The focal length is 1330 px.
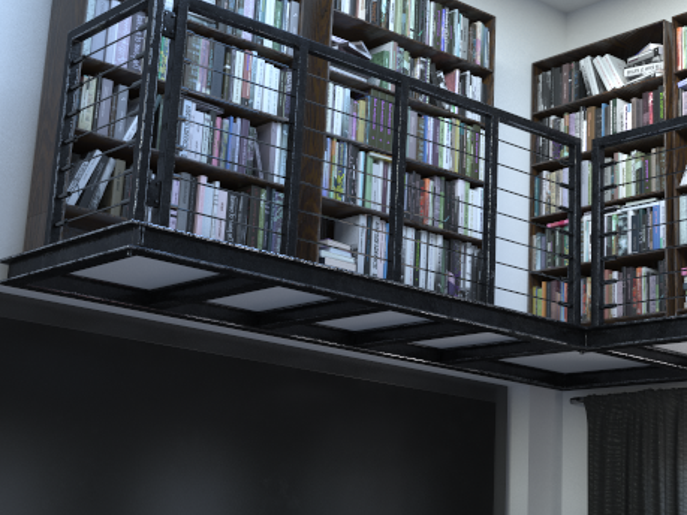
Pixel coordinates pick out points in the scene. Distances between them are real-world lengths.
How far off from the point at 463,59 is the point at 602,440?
1.97 m

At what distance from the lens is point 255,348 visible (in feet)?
19.0

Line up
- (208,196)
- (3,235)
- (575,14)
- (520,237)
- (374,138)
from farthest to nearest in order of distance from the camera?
(575,14), (520,237), (374,138), (208,196), (3,235)

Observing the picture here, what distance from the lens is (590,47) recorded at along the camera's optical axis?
6.80 m

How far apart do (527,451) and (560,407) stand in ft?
1.11

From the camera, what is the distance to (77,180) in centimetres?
490

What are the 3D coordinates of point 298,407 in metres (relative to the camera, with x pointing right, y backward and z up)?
(-0.20, -5.90, -0.66)

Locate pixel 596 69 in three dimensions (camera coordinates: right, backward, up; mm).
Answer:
(1291, -6760, 960)

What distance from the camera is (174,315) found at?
5.34m

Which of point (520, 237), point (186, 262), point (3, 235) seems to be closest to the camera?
point (186, 262)

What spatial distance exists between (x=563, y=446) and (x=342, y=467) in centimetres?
138

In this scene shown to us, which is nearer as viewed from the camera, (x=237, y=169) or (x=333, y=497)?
(x=237, y=169)

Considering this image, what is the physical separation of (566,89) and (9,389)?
3349 millimetres

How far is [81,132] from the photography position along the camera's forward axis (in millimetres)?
4913

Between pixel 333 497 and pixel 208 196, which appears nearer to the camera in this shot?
pixel 208 196

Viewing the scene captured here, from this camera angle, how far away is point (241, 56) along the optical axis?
547cm

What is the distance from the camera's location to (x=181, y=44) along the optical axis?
4.47 meters

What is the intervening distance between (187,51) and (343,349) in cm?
154

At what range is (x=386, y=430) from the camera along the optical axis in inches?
245

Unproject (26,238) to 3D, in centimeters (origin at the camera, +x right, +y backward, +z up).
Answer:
(-120, -499, 7)

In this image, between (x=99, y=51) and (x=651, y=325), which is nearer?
(x=99, y=51)

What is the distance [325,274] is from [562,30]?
10.3 ft

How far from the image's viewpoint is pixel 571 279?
222 inches
